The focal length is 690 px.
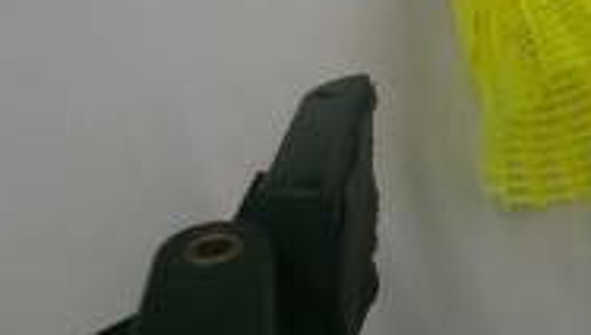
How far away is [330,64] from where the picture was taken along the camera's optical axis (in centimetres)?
16.8

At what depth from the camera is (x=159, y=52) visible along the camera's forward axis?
169mm

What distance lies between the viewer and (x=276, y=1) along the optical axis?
6.86 inches

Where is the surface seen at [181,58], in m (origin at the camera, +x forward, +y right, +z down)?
(0.169, -0.026, -0.026)

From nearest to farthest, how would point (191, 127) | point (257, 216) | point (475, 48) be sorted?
point (257, 216) → point (475, 48) → point (191, 127)

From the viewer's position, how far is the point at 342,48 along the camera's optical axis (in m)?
0.170

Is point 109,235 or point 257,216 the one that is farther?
point 109,235

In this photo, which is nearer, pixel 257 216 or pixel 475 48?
pixel 257 216

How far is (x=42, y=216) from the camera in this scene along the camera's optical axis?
156 mm

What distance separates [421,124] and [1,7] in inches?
4.03

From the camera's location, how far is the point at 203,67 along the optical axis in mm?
168

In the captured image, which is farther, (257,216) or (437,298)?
(437,298)

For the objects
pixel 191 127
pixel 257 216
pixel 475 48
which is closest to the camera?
pixel 257 216

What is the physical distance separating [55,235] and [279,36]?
0.066m

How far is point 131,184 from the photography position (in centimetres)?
15.8

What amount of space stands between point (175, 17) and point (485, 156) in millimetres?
82

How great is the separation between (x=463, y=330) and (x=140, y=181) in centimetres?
7.6

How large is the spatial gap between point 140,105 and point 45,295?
44mm

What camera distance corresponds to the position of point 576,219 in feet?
0.505

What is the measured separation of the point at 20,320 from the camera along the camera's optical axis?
0.149m

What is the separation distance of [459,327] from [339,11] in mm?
82

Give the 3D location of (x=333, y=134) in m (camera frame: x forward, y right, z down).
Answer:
(0.088, 0.005, -0.004)

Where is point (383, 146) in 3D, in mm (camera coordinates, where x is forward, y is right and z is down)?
(161, 21, -5)
